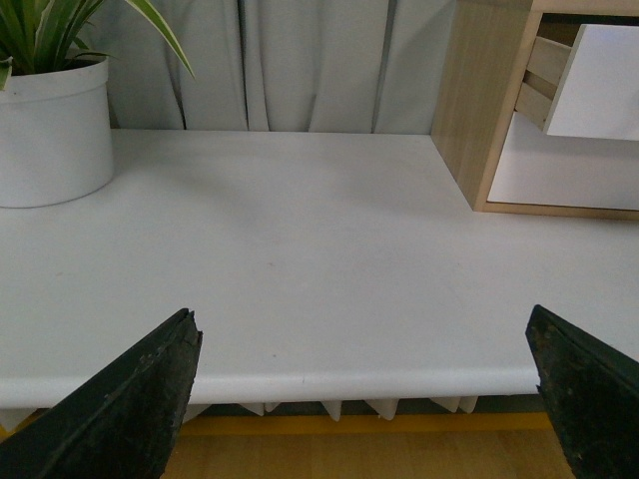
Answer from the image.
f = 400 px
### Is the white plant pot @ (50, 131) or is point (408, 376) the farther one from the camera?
the white plant pot @ (50, 131)

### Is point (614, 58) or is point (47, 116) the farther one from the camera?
point (47, 116)

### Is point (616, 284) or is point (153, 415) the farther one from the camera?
point (616, 284)

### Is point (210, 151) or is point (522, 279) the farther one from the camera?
point (210, 151)

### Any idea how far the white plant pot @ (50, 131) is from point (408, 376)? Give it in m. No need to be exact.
0.40 meters

